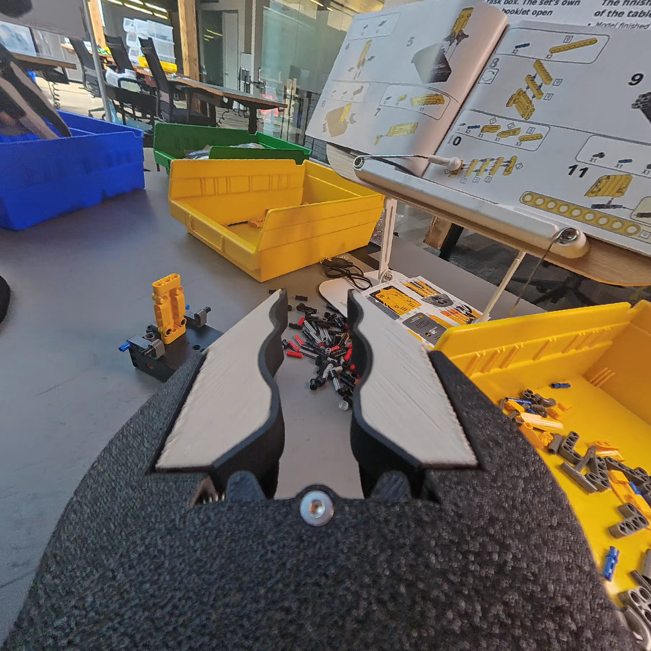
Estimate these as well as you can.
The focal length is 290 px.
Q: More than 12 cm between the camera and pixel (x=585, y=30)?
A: Yes
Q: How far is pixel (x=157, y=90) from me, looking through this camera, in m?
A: 2.883 m
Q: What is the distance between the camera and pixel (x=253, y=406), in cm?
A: 7.5 cm
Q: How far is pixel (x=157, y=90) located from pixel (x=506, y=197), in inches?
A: 156.4 in
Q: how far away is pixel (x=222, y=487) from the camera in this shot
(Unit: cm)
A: 6.5 cm
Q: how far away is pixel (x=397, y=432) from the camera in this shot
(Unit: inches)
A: 2.8 in
